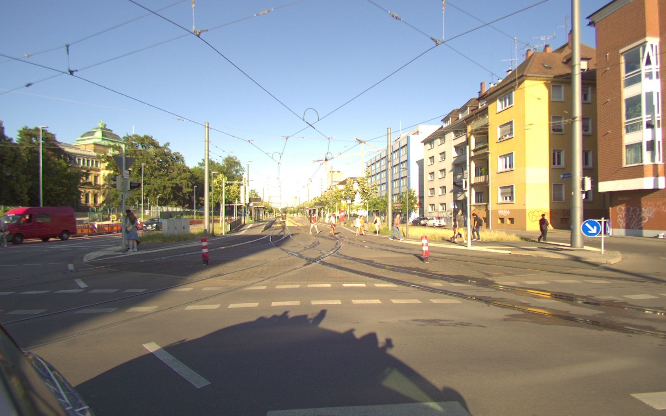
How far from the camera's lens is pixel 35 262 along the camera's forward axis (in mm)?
12459

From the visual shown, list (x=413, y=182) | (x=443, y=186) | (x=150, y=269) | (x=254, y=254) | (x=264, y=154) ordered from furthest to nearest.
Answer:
1. (x=413, y=182)
2. (x=443, y=186)
3. (x=264, y=154)
4. (x=254, y=254)
5. (x=150, y=269)

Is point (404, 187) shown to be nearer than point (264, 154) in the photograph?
No

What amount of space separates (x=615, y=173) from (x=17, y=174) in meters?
82.4

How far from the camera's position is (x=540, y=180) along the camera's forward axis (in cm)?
3421

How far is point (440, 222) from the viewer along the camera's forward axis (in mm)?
48646

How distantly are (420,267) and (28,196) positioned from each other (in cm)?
7695

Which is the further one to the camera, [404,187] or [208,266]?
[404,187]

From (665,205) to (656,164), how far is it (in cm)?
272

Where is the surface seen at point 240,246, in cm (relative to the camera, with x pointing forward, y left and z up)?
(1799, 453, -202)

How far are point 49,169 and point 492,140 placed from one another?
248 feet

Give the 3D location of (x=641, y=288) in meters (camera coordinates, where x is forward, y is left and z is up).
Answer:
(7.13, -6.46, -1.64)

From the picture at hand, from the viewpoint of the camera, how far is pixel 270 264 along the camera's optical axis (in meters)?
11.3

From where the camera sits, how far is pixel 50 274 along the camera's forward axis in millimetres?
9780

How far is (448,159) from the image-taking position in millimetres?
55248

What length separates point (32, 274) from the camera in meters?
9.75

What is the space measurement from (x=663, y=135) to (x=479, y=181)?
772 inches

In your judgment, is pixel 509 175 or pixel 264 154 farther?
pixel 509 175

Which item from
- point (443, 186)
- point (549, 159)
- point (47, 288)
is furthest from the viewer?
point (443, 186)

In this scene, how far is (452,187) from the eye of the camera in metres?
53.8

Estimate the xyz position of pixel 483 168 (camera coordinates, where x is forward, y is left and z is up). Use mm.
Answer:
(45860, -20600, 4926)

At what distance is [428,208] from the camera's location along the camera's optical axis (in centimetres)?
6262

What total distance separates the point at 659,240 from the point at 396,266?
22.5 meters
